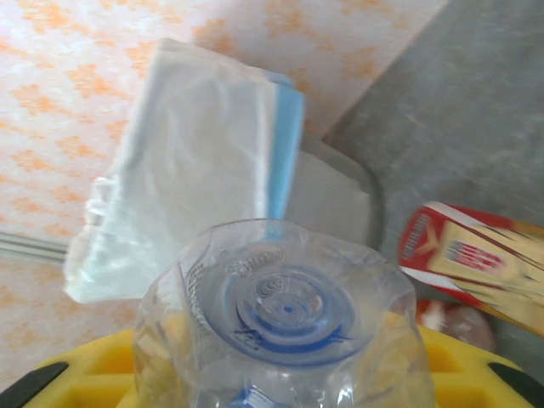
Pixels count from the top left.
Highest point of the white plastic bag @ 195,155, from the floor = 28.4 centimeters
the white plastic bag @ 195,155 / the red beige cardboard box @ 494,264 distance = 21.5 centimeters
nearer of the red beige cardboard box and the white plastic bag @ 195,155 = The red beige cardboard box
